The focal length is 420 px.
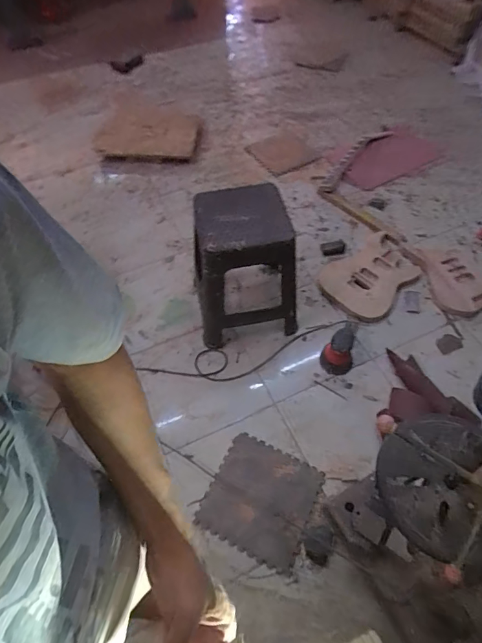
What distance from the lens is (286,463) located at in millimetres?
1308

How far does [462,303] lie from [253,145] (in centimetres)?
129.4

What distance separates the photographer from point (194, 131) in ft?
6.623

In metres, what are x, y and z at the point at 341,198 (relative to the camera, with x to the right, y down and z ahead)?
(0.466, -0.572, 1.931)

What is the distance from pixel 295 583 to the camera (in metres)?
1.129

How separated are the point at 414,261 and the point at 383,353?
0.484 metres

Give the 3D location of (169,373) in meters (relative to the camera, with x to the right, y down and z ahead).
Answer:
(-0.251, 0.182, 1.474)

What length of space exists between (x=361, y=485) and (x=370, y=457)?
0.316 feet

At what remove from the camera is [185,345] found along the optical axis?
1521mm

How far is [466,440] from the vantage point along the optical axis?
34.59 inches

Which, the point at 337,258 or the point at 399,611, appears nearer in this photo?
the point at 399,611

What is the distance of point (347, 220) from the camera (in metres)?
1.875

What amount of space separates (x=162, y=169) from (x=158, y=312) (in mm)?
835

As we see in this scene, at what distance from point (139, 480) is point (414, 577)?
0.975 m

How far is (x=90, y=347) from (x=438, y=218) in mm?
1870

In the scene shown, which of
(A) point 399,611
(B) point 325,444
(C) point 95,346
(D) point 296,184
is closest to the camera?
(C) point 95,346

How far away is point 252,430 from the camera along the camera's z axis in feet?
4.529

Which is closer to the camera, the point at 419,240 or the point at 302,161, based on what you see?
the point at 419,240

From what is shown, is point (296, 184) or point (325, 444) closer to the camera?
point (325, 444)

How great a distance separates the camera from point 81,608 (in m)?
0.342

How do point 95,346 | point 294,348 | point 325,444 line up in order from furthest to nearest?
point 294,348 → point 325,444 → point 95,346

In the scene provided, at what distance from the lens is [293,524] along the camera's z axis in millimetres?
1202

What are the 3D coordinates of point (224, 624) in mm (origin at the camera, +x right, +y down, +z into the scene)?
(-15, 281, 393)
